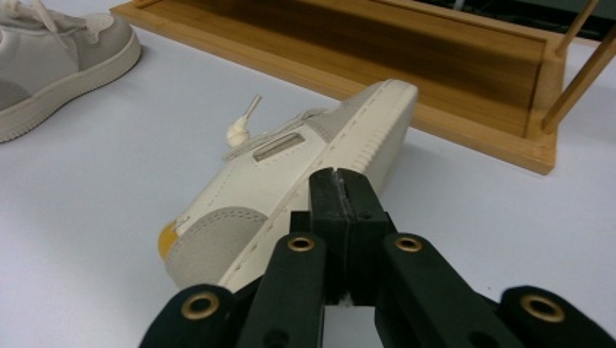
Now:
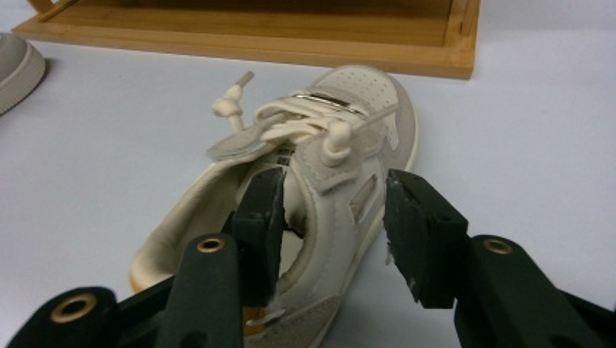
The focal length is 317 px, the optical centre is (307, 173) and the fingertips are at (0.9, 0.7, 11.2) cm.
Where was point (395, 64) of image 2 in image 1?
[480, 143]
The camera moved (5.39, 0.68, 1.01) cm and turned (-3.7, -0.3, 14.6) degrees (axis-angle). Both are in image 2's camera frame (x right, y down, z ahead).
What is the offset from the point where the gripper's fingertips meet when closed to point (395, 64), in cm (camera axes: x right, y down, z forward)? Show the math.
In image 1: (480, 143)
Lens distortion: small
Corrected for the turn = (480, 143) rotated by (3.7, 0.3, -14.6) degrees = (468, 79)
Disparity in x = 468 - 395 = 73 px
Pixels from centre = 468 - 307 = 161 px
Depth = (focal length * move right - pixels from centre * move ahead) / disparity = (317 * 5.39 - 161 * 1.01) / 73 = (1708.63 - 162.61) / 73 = 1546.02 / 73 = 21.2 cm
Right of the camera = (x - centre x) * depth / focal length = (395 - 307) * 21.2 / 317 = 5.9 cm
Down from the camera = (y - centre y) * depth / focal length = (64 - 173) * 21.2 / 317 = -7.3 cm
Offset = (right, down, depth) - fingertips = (5.9, -7.3, 21.2) - (0.9, 0.7, 11.2) = (5.0, -8.0, 10.0) cm
Between the fingers? no
